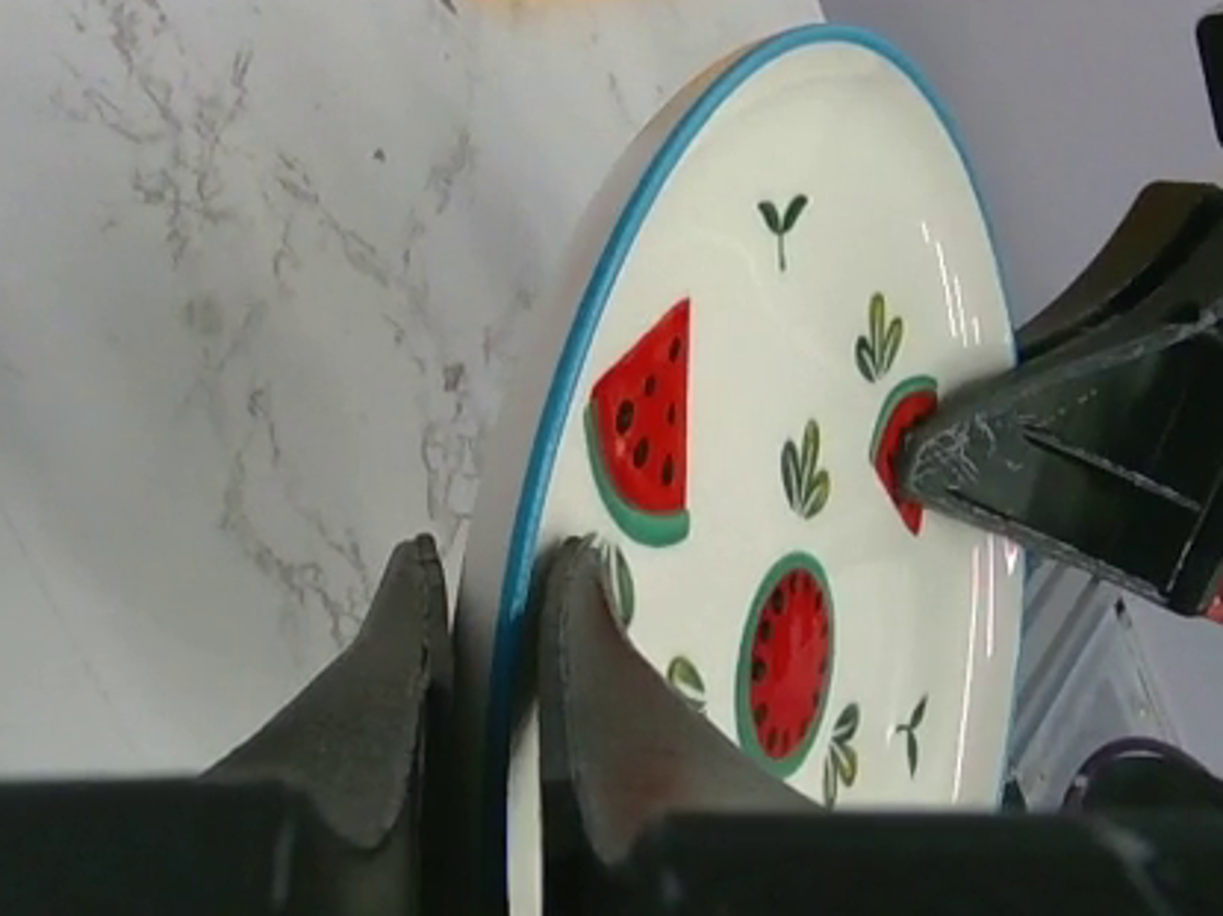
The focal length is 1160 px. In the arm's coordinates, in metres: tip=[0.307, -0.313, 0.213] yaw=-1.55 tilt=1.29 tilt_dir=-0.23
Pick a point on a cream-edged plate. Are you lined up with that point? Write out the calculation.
Cream-edged plate: pixel (776, 293)
Spot straight below the gripper: (8, 689)
Offset right in the image ≈ 0.059 m
Offset up in the image ≈ 0.056 m
Image right, in the arm's axes = (cos(yaw), sin(yaw)) = (cos(-1.55), sin(-1.55)) = (0.021, -1.000)
Image up, in the arm's axes = (-sin(yaw), cos(yaw)) = (1.000, 0.021)
Move = offset right × image right + offset up × image up = 0.059 × (0.021, -1.000) + 0.056 × (1.000, 0.021) = (0.057, -0.058) m
Target = tip + move = (0.307, -0.313) + (0.057, -0.058) = (0.364, -0.371) m
Distance to move = √(0.057² + (-0.058)²) = 0.081 m
Lined up (within 0.02 m)? 0.081 ≥ 0.02, so no
